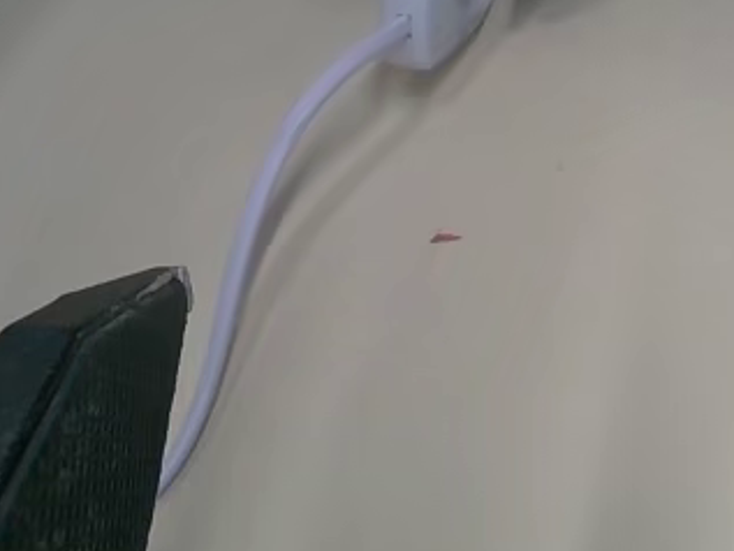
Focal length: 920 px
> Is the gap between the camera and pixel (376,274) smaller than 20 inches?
yes
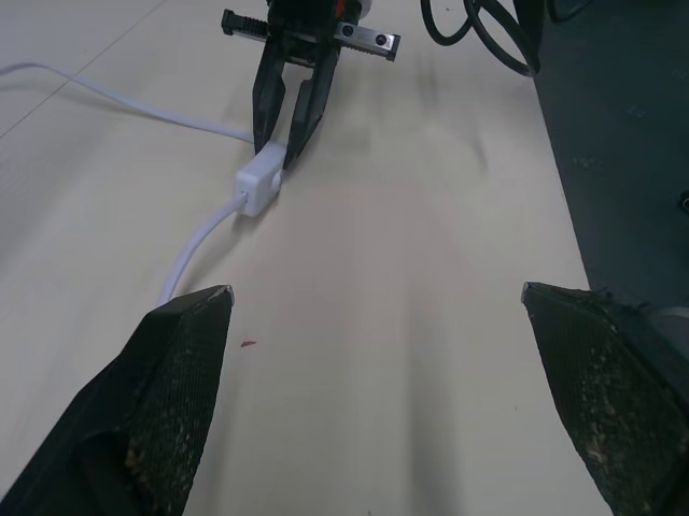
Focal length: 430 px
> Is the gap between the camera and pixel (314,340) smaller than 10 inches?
yes
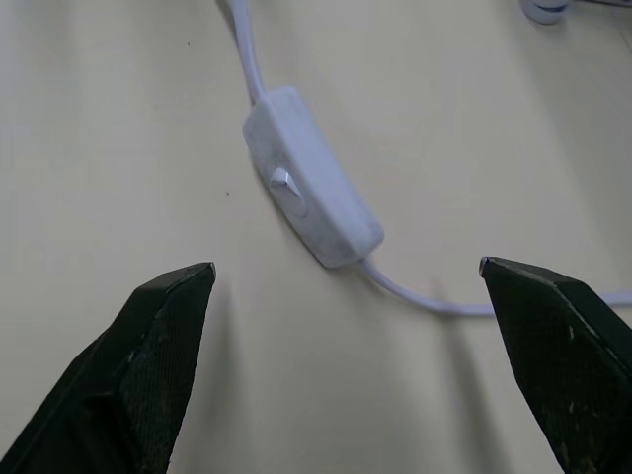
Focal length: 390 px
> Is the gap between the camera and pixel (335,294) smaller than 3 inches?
no
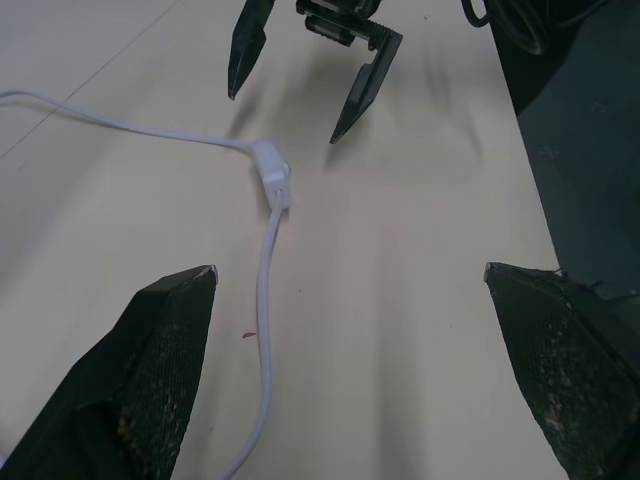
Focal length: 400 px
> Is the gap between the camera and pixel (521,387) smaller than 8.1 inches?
yes
